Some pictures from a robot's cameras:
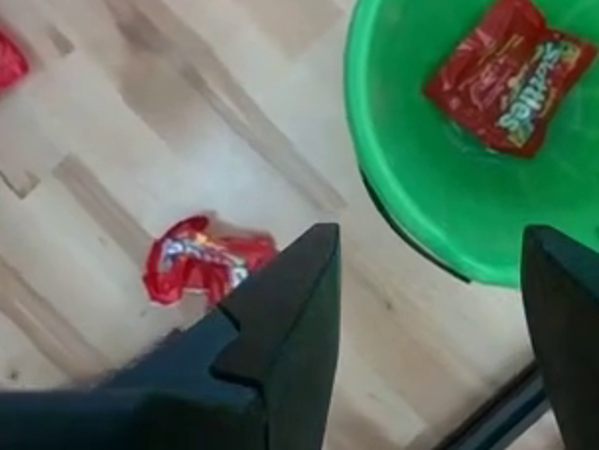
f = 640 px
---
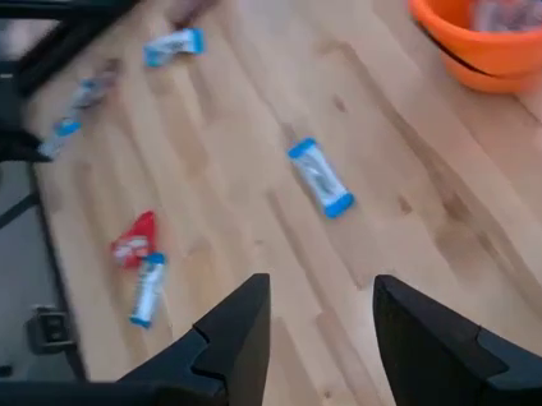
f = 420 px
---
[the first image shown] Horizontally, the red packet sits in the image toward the right.
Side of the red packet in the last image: left.
